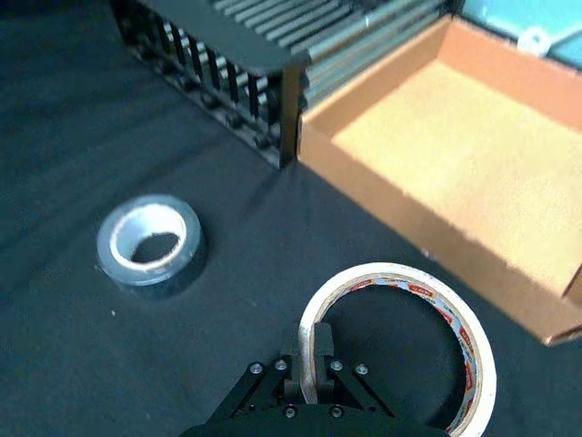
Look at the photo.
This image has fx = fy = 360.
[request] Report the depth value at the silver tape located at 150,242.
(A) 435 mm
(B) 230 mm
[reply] (B)
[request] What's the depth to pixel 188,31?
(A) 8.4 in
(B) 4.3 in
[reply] (A)
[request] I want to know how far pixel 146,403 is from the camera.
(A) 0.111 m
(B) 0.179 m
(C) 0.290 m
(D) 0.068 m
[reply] (B)
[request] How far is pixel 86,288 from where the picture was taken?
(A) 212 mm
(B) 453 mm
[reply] (A)
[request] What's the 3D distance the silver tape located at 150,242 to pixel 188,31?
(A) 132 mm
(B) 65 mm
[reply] (A)
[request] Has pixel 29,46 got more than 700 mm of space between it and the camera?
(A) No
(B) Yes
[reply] (A)
